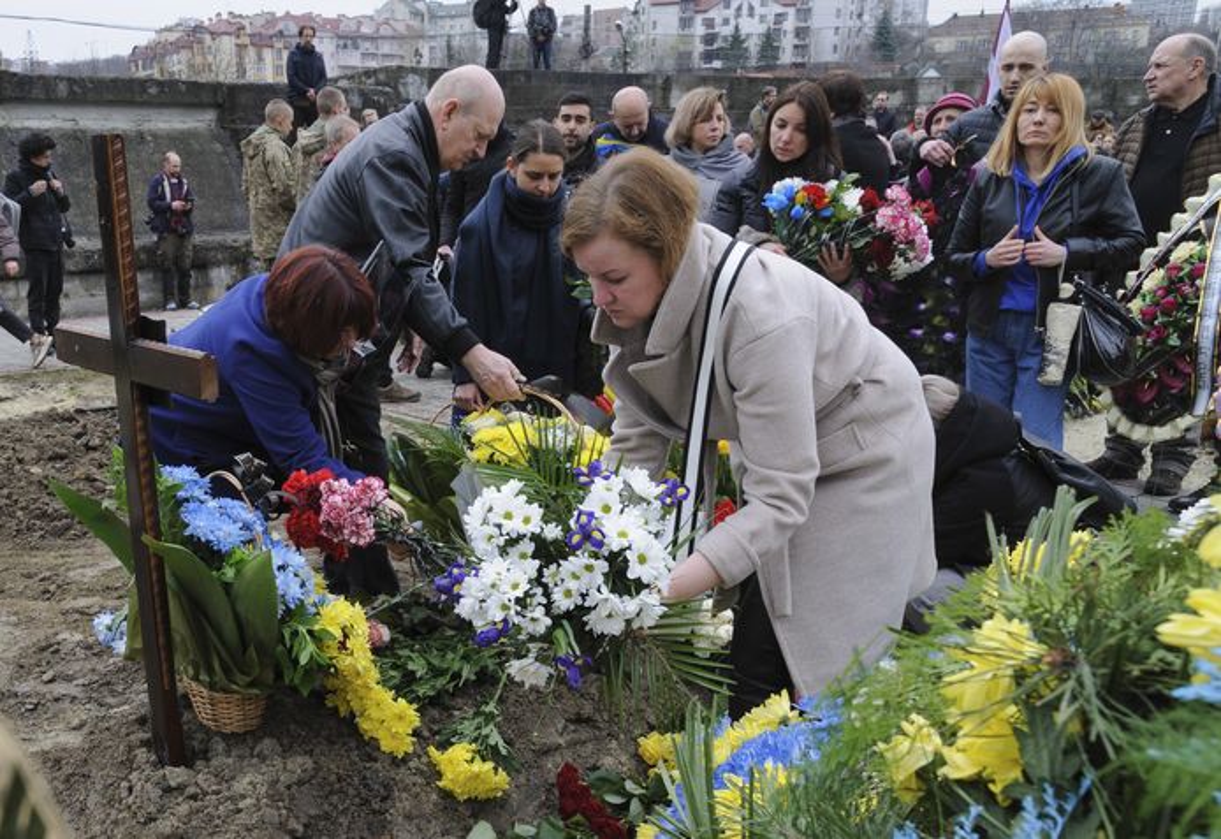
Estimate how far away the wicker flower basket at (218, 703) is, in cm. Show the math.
Endpoints: (179, 683), (267, 701)
True size ≈ 19.6 cm
Apparent size = √((267 - 179)² + (701 - 683)²) = 90 px
Focal length ≈ 1080 px
Depth = focal length · true size / apparent size = 1080 · 19.6 / 90 = 235.2 cm
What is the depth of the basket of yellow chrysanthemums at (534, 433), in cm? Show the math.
Endpoints: (466, 432), (608, 442)
True size ≈ 37.3 cm
Apparent size = √((608 - 466)² + (442 - 432)²) = 142 px
Depth = focal length · true size / apparent size = 1080 · 37.3 / 142 = 283.7 cm
